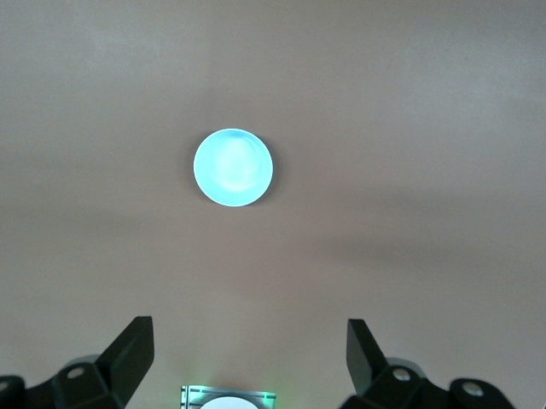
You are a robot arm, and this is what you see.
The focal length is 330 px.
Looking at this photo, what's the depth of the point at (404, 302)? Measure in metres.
I'd estimate 0.616 metres.
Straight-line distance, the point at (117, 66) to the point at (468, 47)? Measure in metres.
Roughly 0.534 metres in a straight line.
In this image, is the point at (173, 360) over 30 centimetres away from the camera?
yes
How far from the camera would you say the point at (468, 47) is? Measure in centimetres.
The camera is 49.6 centimetres from the point at (468, 47).
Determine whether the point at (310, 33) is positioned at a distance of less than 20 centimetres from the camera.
no
